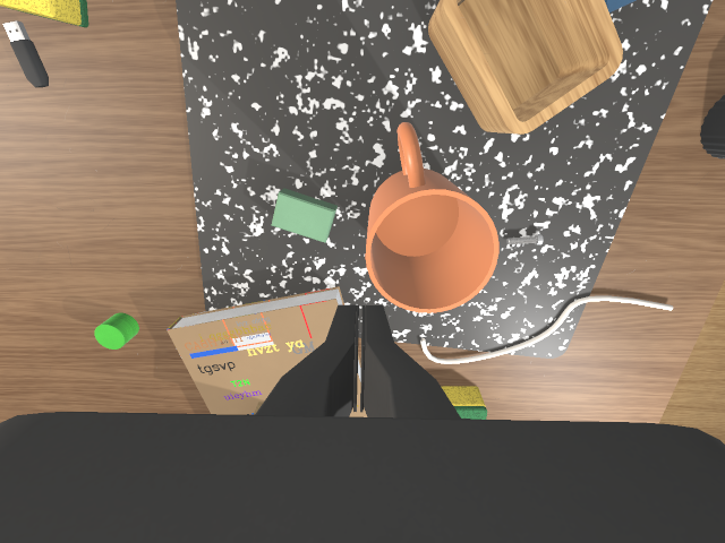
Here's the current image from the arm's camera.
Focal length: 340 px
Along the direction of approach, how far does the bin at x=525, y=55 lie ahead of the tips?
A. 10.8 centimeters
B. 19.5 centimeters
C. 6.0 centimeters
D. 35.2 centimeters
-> B
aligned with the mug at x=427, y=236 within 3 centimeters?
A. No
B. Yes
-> A
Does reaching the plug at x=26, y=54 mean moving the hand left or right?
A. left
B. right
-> A
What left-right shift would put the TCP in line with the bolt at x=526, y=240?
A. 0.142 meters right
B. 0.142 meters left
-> A
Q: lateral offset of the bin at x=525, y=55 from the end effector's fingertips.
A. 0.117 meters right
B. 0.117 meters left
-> A
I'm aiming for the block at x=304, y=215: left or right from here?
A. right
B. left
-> B
